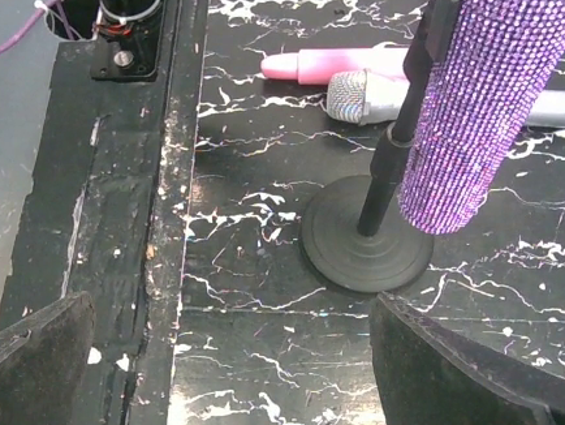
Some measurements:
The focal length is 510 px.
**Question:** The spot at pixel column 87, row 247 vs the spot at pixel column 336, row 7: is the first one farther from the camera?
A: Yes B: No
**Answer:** B

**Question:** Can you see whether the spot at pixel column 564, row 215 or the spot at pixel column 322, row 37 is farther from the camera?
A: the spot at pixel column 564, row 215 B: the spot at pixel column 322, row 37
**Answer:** B

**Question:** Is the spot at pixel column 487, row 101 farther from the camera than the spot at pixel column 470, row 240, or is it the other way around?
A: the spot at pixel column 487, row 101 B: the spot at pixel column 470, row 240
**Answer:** B

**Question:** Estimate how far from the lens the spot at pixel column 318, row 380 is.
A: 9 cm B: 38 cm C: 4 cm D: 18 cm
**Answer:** B

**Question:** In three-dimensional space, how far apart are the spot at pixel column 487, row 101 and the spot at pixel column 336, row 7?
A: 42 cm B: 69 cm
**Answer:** A

